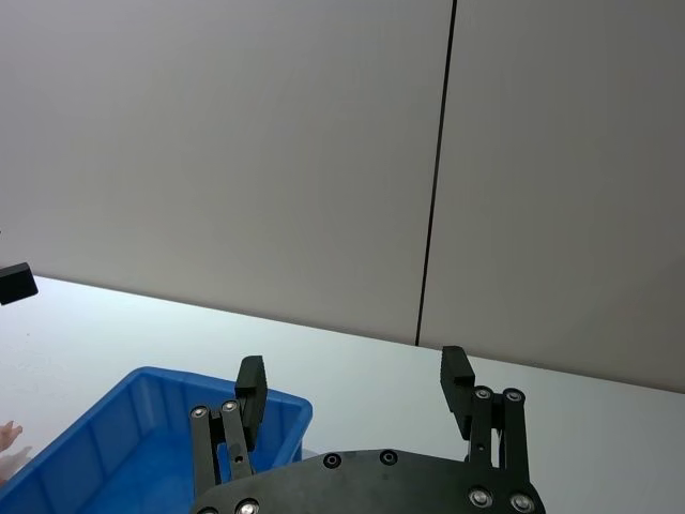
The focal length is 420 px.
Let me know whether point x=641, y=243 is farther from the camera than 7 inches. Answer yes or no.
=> yes
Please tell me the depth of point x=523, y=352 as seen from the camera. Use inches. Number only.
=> 20.9
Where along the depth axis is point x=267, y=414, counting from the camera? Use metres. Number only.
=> 0.372
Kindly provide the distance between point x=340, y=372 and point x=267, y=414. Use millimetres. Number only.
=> 154
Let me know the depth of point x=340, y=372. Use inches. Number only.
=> 20.2
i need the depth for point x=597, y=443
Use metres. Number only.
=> 0.419
